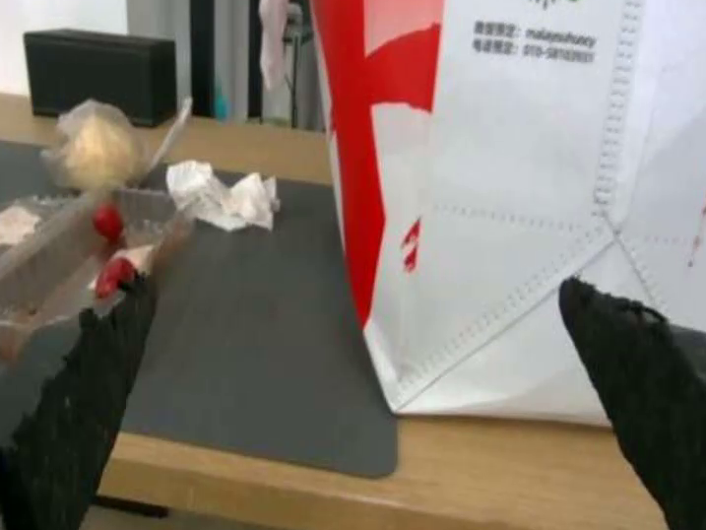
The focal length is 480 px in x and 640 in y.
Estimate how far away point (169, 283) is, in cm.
38.1
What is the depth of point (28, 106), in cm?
81.8
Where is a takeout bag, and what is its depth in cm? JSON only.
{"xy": [556, 106], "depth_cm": 23.2}
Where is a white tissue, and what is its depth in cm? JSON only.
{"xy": [241, 205], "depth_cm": 48.5}
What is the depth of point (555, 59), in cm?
22.7
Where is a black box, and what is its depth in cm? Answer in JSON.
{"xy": [126, 72], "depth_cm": 74.3}
